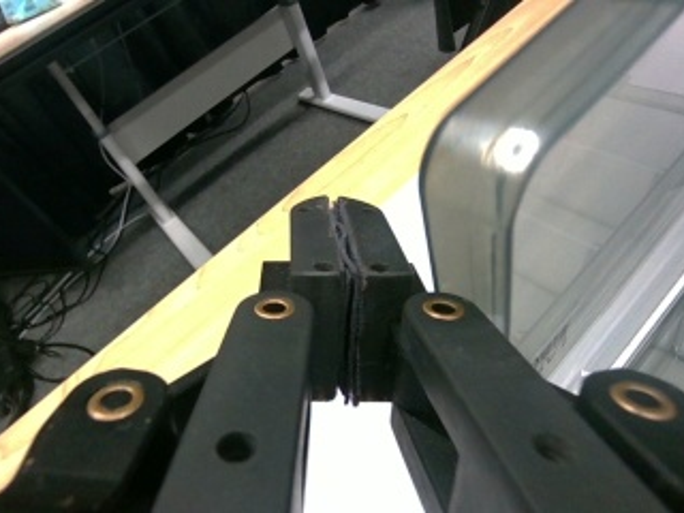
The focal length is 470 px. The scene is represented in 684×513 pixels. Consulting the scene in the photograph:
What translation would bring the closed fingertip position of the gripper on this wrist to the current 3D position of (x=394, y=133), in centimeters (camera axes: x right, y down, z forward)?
(4.3, -10.4, 27.9)

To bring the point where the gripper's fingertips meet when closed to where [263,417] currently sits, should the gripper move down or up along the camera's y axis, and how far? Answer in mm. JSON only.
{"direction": "down", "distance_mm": 18}

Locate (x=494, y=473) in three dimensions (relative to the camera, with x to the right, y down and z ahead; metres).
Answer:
(0.017, 0.024, 0.053)

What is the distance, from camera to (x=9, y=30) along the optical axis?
0.892m

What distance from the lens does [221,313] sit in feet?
1.019

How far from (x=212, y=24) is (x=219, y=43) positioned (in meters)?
0.079

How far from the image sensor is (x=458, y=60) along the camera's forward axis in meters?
0.436

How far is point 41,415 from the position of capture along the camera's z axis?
0.296m

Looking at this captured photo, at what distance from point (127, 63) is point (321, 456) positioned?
1.669 m

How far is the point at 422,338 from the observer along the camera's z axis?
0.073m

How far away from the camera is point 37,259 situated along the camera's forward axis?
1.335 metres

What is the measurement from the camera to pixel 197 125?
74.85 inches

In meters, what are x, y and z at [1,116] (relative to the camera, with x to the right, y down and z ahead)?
(-1.084, -0.446, 1.375)

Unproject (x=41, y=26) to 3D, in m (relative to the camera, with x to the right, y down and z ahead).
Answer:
(-0.542, -0.416, 0.787)

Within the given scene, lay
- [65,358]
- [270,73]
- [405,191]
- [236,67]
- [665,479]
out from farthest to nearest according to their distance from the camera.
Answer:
1. [270,73]
2. [236,67]
3. [65,358]
4. [405,191]
5. [665,479]

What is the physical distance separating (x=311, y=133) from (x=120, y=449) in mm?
1699

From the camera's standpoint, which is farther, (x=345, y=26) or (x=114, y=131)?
(x=345, y=26)

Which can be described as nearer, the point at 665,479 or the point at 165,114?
the point at 665,479

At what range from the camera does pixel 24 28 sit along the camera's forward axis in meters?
0.850

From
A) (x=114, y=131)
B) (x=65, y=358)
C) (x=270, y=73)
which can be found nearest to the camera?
(x=65, y=358)

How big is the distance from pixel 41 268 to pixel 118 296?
0.850 ft

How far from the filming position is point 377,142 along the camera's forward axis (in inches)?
15.41

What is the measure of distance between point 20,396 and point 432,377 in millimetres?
1400

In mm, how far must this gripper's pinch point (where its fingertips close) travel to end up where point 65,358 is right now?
1419

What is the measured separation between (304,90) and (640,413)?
6.291 ft

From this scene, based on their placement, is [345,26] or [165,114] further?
[345,26]

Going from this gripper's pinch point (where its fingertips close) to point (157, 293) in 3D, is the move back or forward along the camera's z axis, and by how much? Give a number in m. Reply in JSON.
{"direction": "forward", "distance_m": 1.242}
